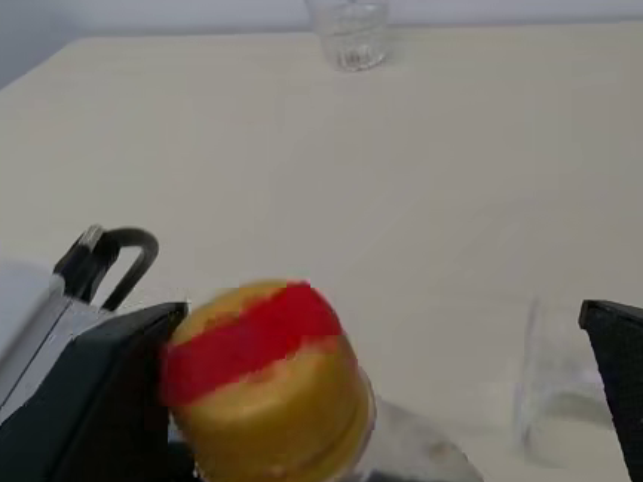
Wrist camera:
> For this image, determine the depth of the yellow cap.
The yellow cap appears at a camera distance of 7.2cm.
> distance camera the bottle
In this image, the depth of the bottle is roughly 7.3cm.
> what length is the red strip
At full length, the red strip measures close to 2.5cm.
